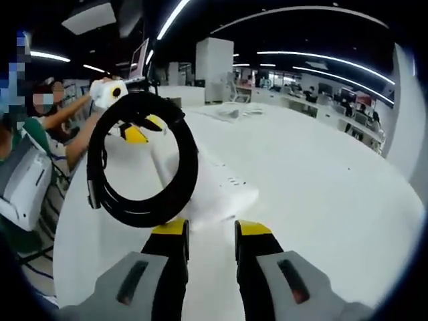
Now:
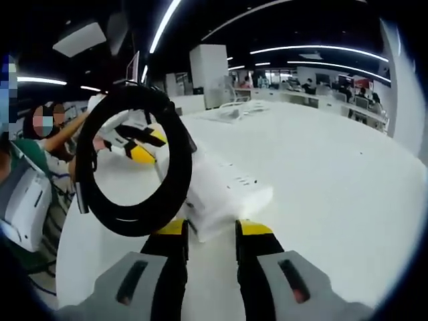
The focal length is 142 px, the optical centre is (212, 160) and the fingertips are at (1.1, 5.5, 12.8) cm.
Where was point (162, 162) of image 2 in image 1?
[167, 161]
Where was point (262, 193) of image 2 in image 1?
[249, 194]
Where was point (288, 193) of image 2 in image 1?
[273, 196]
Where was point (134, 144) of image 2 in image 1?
[129, 125]
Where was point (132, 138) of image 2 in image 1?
[130, 121]
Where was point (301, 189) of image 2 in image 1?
[286, 194]
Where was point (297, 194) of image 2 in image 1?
[282, 198]
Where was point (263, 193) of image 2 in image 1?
[250, 194]
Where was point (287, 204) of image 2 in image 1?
[272, 205]
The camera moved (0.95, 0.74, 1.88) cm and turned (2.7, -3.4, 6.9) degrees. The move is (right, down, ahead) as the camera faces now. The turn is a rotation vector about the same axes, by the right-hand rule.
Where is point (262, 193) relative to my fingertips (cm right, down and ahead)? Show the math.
Same point in image 1: (249, 194)
Lens distortion: small
Corrected for the turn = (249, 194) rotated by (-2.7, 3.4, -6.9) degrees = (263, 196)
Parallax in y = 196 - 193 = 3 px, too small to triangulate
Estimated depth ≈ 13.8 cm
Right of the camera ≈ 5.2 cm
Down from the camera ≈ 3.4 cm
From the fingertips = (right, down, depth) - fingertips = (5.2, 3.4, 13.8) - (1.1, 5.5, 12.8) = (4.1, -2.1, 1.0) cm
Between the fingers? no
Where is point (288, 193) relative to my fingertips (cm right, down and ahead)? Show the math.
Same point in image 1: (273, 196)
Lens distortion: too large to triangulate
Estimated depth ≈ 15.5 cm
Right of the camera ≈ 9.5 cm
Down from the camera ≈ 4.1 cm
From the fingertips = (right, down, depth) - fingertips = (9.5, 4.1, 15.5) - (1.1, 5.5, 12.8) = (8.4, -1.4, 2.7) cm
Between the fingers? no
